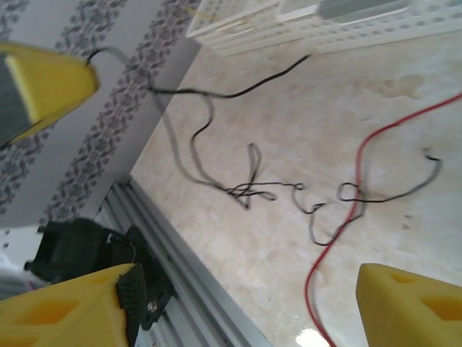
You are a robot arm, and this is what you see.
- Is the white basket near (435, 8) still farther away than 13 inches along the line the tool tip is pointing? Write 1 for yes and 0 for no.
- 0
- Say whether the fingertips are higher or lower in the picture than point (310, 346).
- higher
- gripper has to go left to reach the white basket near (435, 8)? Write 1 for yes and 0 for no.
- 0
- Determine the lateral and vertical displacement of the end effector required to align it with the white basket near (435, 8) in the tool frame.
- right 6.3 inches, then up 3.1 inches
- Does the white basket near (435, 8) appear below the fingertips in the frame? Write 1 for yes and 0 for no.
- 0
